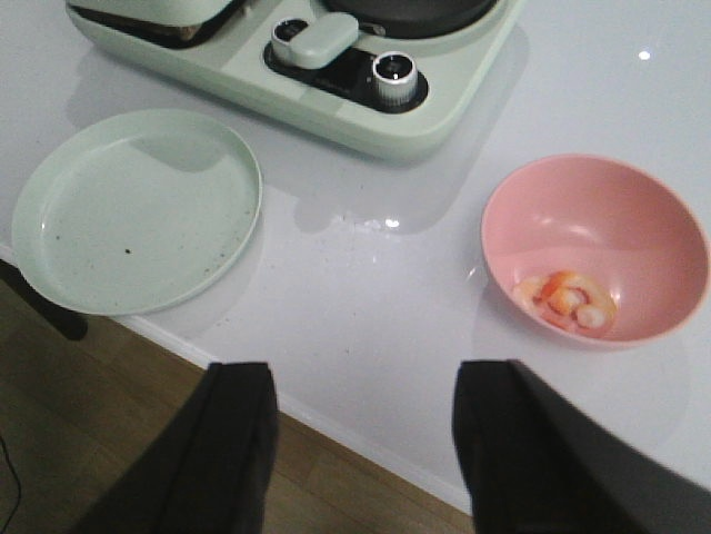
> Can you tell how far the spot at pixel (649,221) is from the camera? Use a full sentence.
Along the camera's viewing axis, the spot at pixel (649,221) is 0.362m out.
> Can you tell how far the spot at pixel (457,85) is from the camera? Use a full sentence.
Along the camera's viewing axis, the spot at pixel (457,85) is 0.402m out.
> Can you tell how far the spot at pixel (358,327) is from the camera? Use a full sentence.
Along the camera's viewing axis, the spot at pixel (358,327) is 0.376m out.
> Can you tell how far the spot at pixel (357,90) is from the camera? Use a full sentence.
Along the camera's viewing axis, the spot at pixel (357,90) is 0.402m out.
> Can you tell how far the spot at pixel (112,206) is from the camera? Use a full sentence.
Along the camera's viewing axis, the spot at pixel (112,206) is 0.432m out.
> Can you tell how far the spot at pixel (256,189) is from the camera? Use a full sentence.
Along the camera's viewing axis, the spot at pixel (256,189) is 0.419m out.
